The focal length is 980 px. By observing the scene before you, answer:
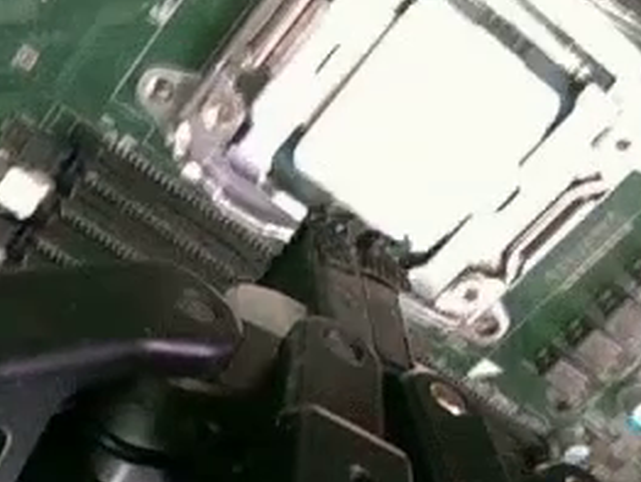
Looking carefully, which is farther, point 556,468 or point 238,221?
point 238,221

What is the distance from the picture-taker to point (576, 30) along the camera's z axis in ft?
0.658

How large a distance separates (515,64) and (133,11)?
0.076 meters

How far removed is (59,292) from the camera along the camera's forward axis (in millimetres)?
99

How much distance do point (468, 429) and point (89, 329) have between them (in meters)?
0.049

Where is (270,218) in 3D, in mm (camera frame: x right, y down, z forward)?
(-11, -4, 215)

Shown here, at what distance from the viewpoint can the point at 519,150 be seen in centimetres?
20.6

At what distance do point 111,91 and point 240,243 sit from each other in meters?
0.043

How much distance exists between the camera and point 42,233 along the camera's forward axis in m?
0.212

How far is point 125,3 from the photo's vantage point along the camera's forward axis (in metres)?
0.195

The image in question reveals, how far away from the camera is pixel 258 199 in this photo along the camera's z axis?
0.698ft

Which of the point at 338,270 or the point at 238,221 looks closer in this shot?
the point at 338,270

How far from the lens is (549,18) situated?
0.199 metres

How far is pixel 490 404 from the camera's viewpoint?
0.241 meters

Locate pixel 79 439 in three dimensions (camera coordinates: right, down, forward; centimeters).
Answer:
(-2.7, 2.2, 10.4)

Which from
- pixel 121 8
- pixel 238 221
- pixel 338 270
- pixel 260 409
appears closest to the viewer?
pixel 260 409

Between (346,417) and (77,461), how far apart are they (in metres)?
0.030

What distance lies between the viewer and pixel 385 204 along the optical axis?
0.686ft

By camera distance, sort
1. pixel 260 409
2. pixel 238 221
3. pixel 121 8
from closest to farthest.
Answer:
pixel 260 409 → pixel 121 8 → pixel 238 221

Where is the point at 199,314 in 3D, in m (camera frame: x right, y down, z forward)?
(-0.014, 0.008, 0.109)

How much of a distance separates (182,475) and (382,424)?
0.078 feet

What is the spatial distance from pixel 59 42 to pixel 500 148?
9.2 centimetres

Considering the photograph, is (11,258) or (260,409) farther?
(11,258)
